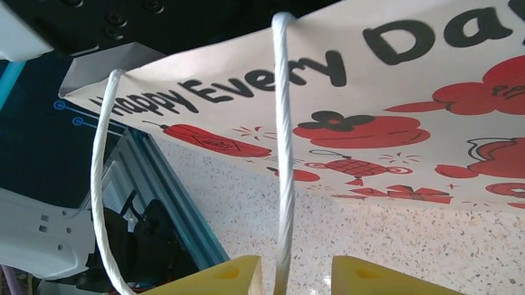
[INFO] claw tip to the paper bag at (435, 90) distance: 2.7 inches.
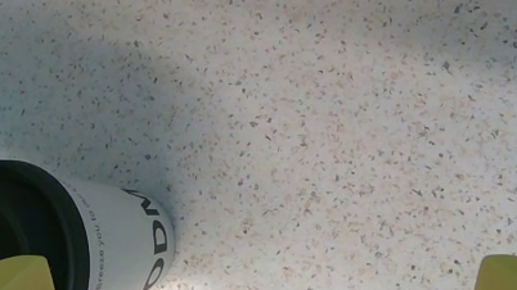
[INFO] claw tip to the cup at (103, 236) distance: 5.5 inches.
